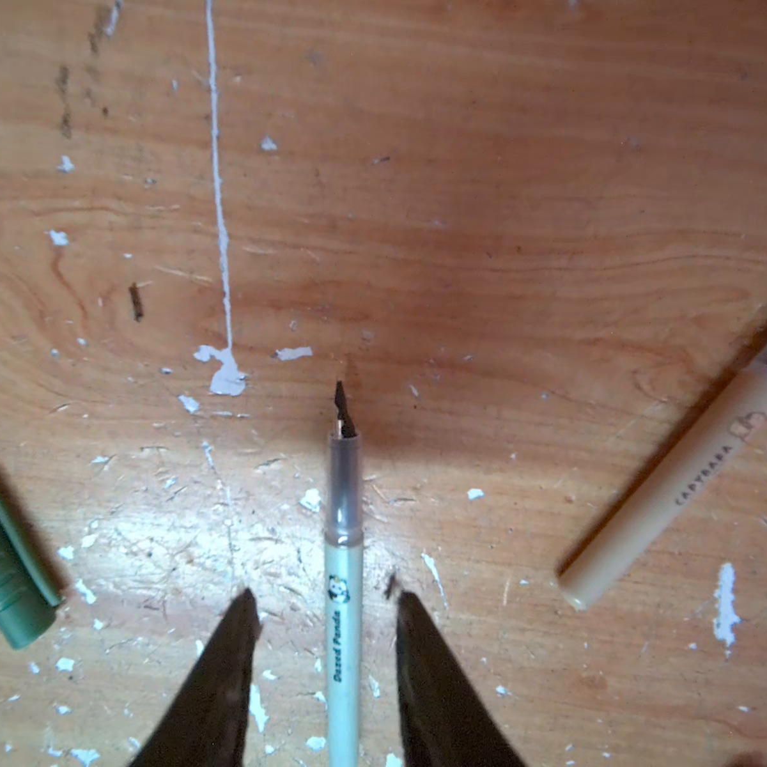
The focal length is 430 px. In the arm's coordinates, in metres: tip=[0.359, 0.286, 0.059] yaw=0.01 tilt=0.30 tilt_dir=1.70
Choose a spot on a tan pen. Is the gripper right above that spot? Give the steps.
Tan pen: at (763, 385)
Going straight down, the gripper lands at: (325, 529)
Offset right in the image ≈ 0.119 m
Offset up in the image ≈ 0.043 m
Image right, in the arm's axes = (cos(yaw), sin(yaw)) = (cos(0.01), sin(0.01)) = (1.000, 0.010)
Image up, in the arm's axes = (-sin(yaw), cos(yaw)) = (-0.010, 1.000)
Move = offset right × image right + offset up × image up = 0.119 × (1.000, 0.010) + 0.043 × (-0.010, 1.000) = (0.119, 0.044) m
Goal = tip + move = (0.359, 0.286) + (0.119, 0.044) = (0.478, 0.330) m
Distance to move = √(0.119² + 0.044²) = 0.127 m
Lined up (within 0.02 m)? 0.127 ≥ 0.02, so no
